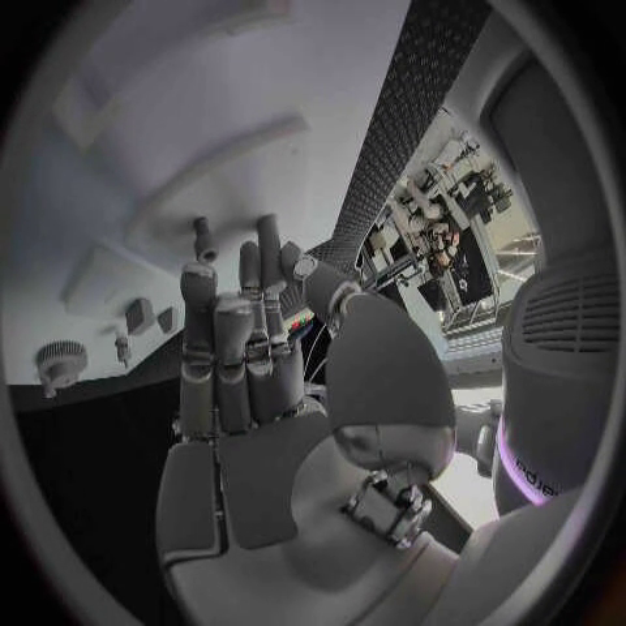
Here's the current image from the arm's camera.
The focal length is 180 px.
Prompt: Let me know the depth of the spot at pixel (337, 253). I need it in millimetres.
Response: Approximately 327 mm.

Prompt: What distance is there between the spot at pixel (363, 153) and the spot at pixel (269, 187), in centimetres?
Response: 8.8 cm or so.

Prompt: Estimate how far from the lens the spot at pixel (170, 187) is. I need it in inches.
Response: Roughly 2.4 in from the viewpoint.

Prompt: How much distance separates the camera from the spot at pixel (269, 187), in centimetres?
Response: About 10.4 cm from the camera.

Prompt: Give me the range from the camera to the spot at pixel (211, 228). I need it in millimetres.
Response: It's roughly 104 mm from the lens.

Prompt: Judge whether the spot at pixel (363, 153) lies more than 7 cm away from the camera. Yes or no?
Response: Yes

